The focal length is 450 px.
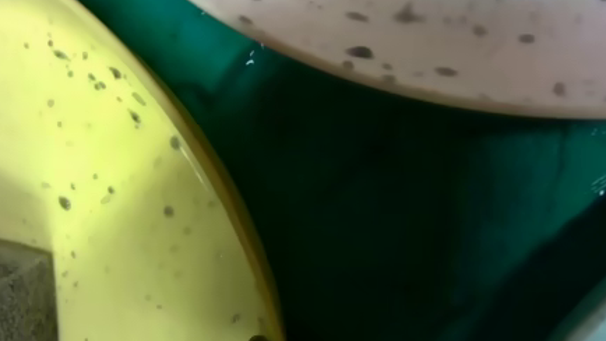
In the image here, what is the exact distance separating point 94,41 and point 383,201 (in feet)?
0.235

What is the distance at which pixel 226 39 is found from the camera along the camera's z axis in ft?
0.310

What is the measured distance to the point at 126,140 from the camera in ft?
0.334

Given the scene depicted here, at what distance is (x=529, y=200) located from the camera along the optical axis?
0.088 metres

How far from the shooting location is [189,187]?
0.326 ft

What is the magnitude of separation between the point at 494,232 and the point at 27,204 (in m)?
0.112

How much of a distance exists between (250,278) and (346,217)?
2.5cm

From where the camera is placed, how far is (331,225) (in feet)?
0.318

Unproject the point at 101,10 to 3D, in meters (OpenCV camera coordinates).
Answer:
(-0.045, -0.035, 0.099)

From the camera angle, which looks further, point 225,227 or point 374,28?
point 225,227

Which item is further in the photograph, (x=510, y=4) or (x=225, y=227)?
(x=225, y=227)

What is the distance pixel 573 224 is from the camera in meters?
0.087

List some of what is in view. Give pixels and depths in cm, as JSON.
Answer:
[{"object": "white plate", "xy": [469, 16], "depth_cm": 7.6}]

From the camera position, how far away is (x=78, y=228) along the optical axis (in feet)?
0.360

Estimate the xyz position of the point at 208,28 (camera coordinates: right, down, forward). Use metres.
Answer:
(-0.020, -0.029, 0.095)

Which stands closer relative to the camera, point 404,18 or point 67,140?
point 404,18

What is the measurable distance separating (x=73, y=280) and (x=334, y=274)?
0.224 ft

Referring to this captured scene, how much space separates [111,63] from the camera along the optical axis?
0.099 meters
